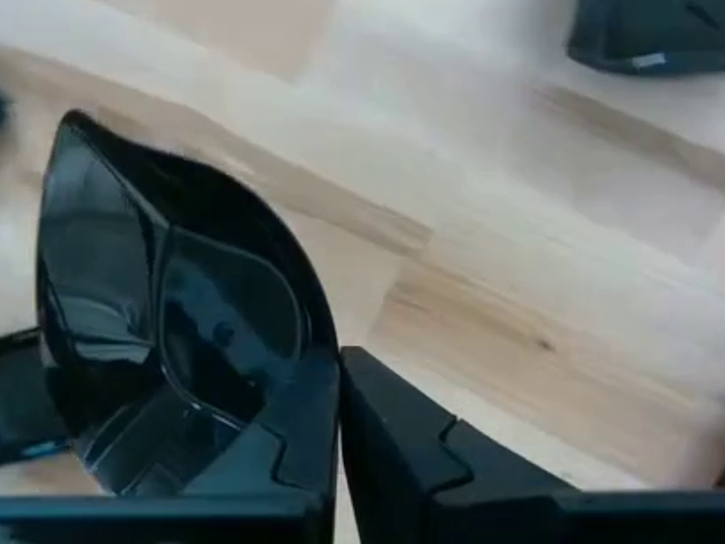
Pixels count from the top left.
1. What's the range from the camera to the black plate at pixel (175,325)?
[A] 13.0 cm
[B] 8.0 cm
[A]
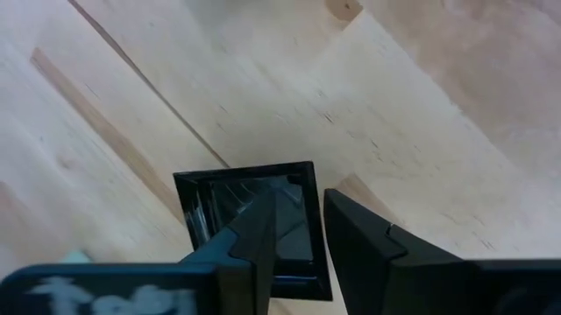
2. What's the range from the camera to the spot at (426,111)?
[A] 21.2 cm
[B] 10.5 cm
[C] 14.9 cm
[B]
